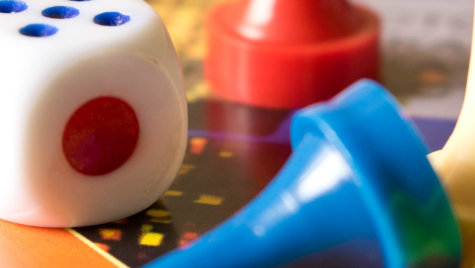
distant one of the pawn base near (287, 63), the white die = pawn base
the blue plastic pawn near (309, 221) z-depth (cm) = 9.8
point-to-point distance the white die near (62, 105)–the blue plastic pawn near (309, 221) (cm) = 1.7
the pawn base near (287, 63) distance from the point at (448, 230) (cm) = 3.2
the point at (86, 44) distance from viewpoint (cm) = 10.6
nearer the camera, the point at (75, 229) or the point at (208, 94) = point at (75, 229)
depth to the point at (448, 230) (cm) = 9.6
